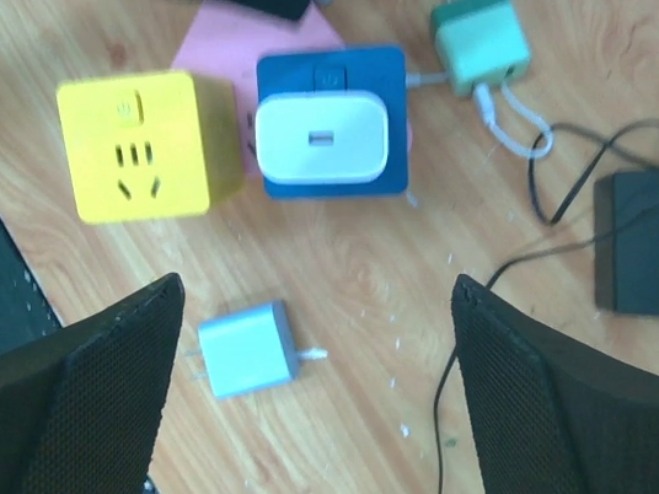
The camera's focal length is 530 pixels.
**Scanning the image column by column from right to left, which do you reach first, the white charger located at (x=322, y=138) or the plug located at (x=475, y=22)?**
the plug

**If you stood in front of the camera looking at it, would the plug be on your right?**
no

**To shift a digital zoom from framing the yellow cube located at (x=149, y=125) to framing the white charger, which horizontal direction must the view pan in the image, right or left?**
right

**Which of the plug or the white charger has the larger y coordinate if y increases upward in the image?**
the plug

